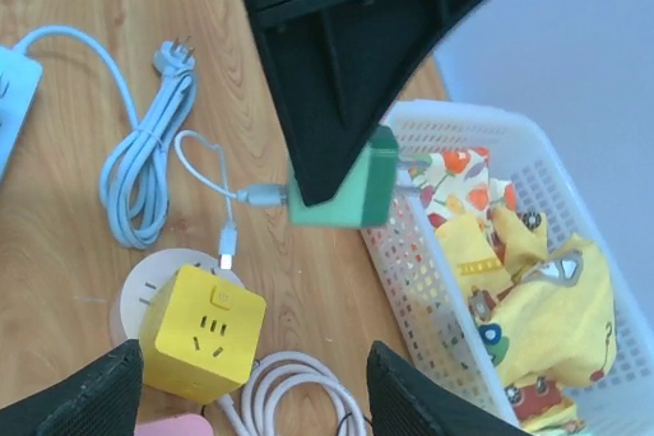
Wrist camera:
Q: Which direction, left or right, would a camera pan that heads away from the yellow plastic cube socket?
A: right
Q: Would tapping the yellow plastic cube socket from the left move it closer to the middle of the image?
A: yes
